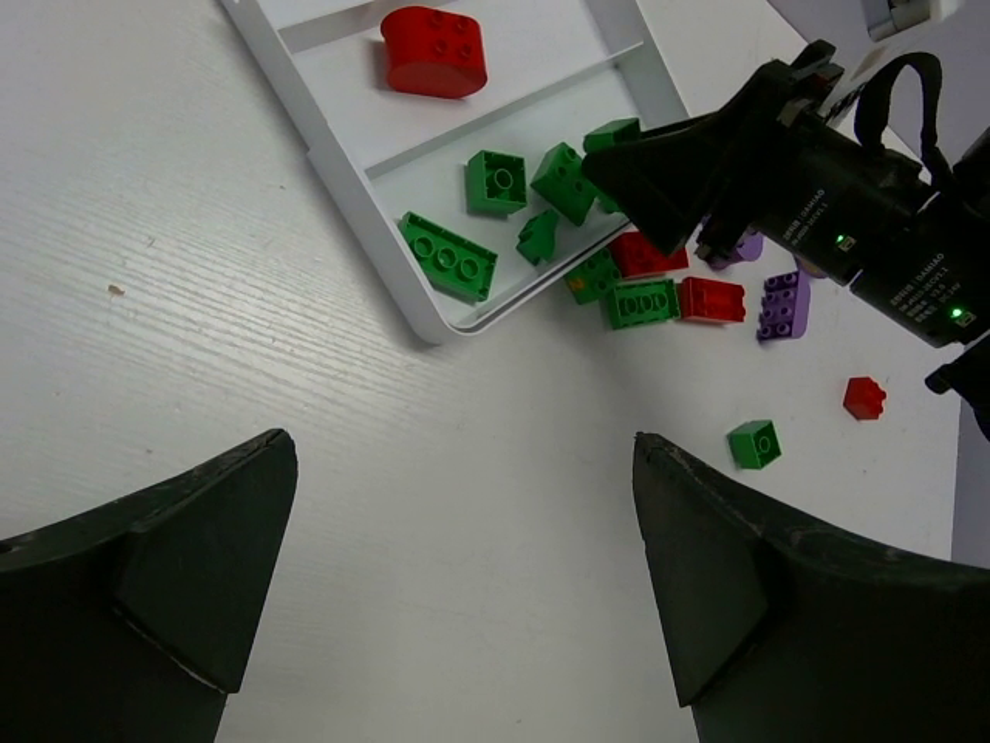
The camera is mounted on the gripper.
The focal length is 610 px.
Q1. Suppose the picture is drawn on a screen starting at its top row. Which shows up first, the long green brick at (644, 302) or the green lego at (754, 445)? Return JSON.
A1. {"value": "the long green brick"}

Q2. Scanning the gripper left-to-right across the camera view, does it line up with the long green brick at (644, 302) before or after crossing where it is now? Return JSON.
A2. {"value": "after"}

